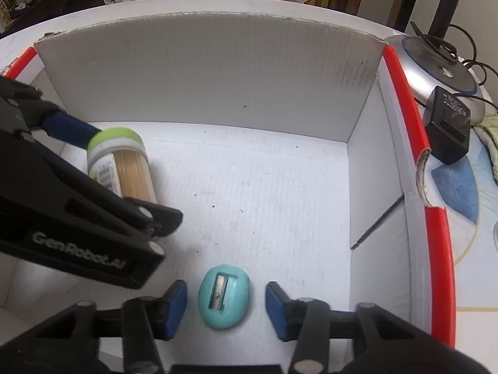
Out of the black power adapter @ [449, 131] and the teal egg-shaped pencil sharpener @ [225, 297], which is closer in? the teal egg-shaped pencil sharpener
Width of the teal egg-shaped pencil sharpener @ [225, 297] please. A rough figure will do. 0.03 meters
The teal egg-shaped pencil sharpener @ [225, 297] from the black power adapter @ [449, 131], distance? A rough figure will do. 0.25 meters
